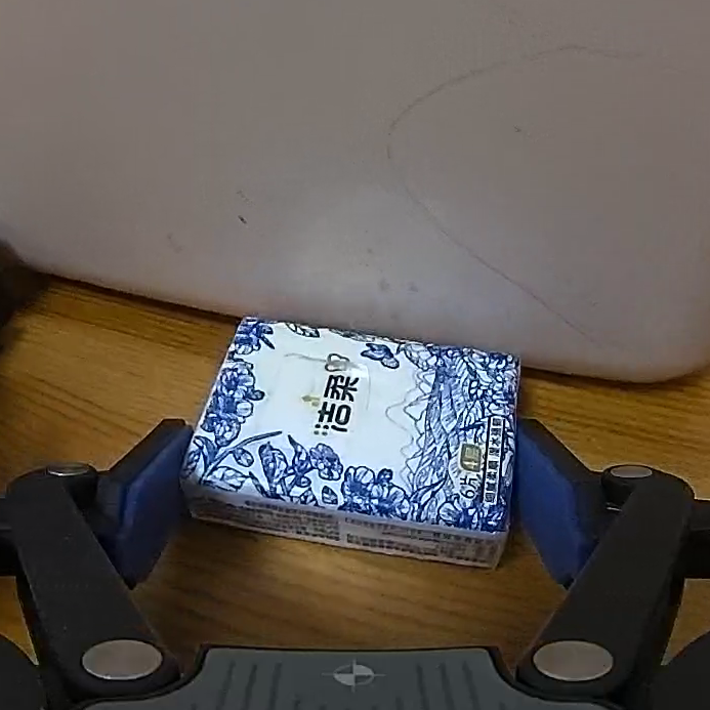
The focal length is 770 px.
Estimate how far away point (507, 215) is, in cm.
14.5
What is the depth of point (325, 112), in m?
0.14
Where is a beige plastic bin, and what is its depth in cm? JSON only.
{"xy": [440, 67], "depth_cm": 12.6}
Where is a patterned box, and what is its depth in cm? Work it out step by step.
Pixel: (332, 436)
Edges: (201, 416), (513, 463)
Apparent size = sqrt((513 - 201)^2 + (463 - 416)^2) = 316 px
Physical size: about 5.6 cm
Depth = focal length * physical size / apparent size = 770 * 5.6 / 316 = 13.6 cm
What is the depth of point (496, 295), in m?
0.16
